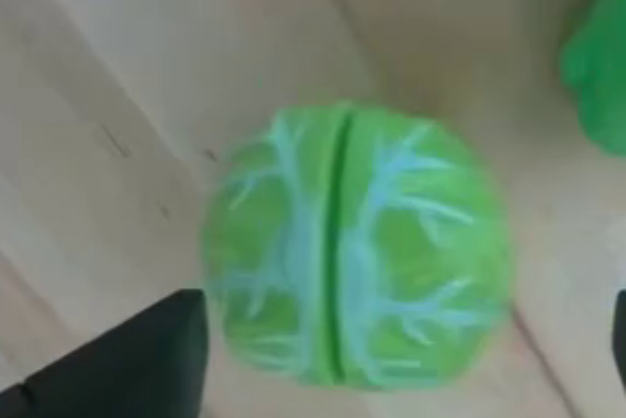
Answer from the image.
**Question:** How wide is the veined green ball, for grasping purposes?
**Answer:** about 1.9 in

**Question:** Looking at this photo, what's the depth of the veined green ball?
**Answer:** about 4.0 in

